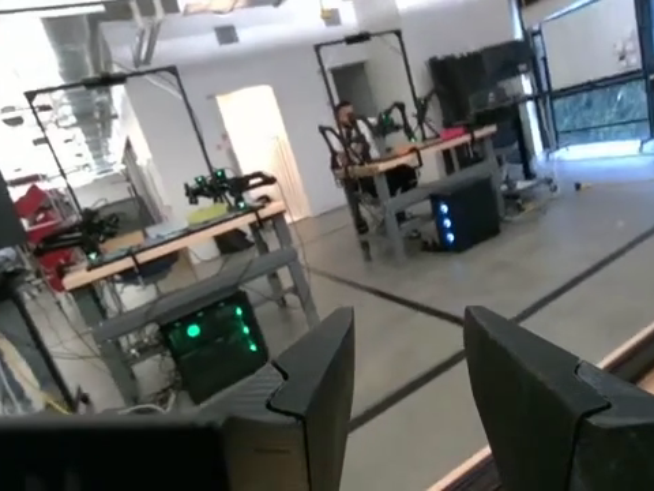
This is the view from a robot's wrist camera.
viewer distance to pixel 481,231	3.44 m.
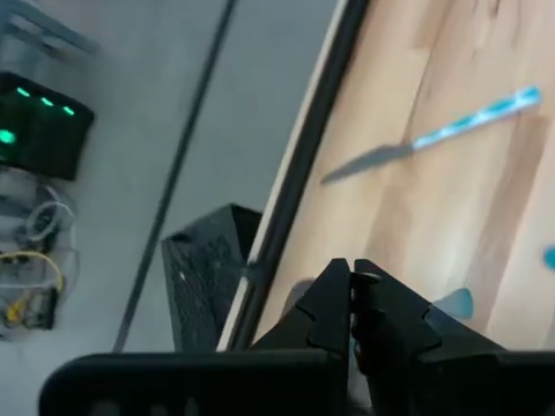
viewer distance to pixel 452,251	0.33 m.
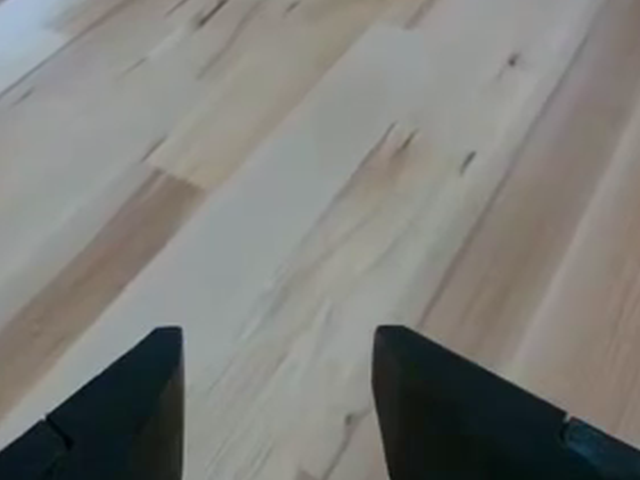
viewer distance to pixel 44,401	0.24 m.
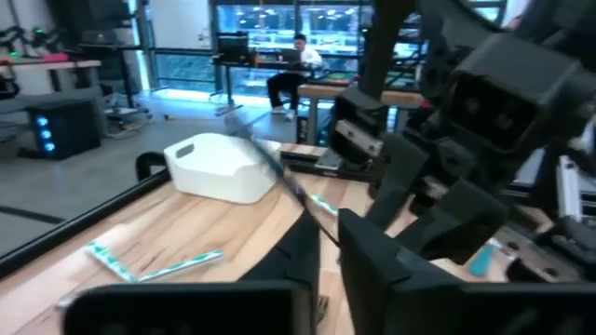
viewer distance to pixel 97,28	3.41 m.
